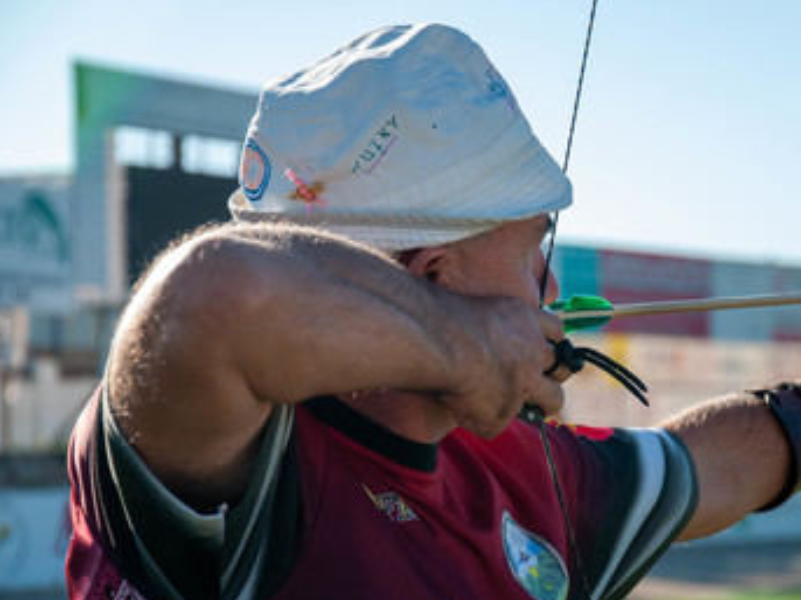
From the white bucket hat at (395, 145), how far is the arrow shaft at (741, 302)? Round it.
about 0.4 meters
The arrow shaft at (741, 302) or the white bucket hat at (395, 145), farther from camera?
the arrow shaft
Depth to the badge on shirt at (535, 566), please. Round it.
about 1.5 meters
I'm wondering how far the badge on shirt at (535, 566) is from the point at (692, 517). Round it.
about 0.2 meters
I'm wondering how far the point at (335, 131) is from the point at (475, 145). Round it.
about 0.1 meters
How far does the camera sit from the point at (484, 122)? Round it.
about 1.3 meters
